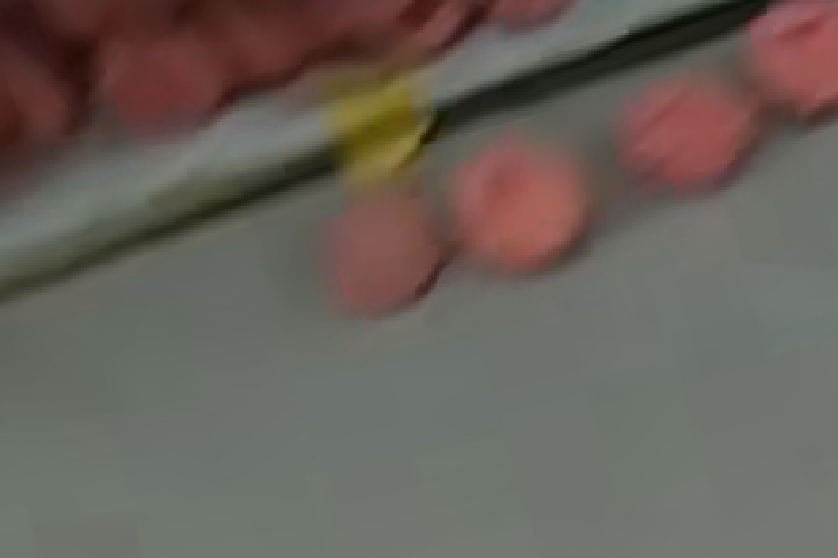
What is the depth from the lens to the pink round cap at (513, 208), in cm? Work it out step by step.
Edge pixels: (451, 208), (593, 208)
Real size parallel to the image plane ≈ 2.3 cm
Apparent size = 593 - 451 = 142 px
Focal length ≈ 1840 px
Depth = focal length × real size / apparent size = 1840 × 2.3 / 142 = 29.8 cm
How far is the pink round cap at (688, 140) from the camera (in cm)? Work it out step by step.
Edge pixels: (616, 132), (759, 132)
Real size parallel to the image plane ≈ 2.4 cm
Apparent size = 759 - 616 = 143 px
Depth = focal length × real size / apparent size = 1840 × 2.4 / 143 = 30.9 cm
